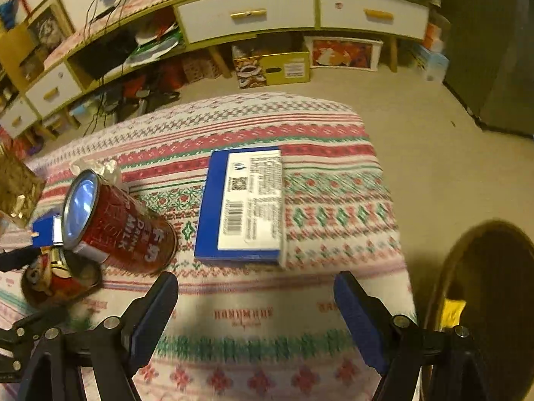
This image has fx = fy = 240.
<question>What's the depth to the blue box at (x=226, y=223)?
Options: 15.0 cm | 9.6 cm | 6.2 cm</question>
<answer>15.0 cm</answer>
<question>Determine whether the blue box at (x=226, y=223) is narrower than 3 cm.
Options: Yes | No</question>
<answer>No</answer>
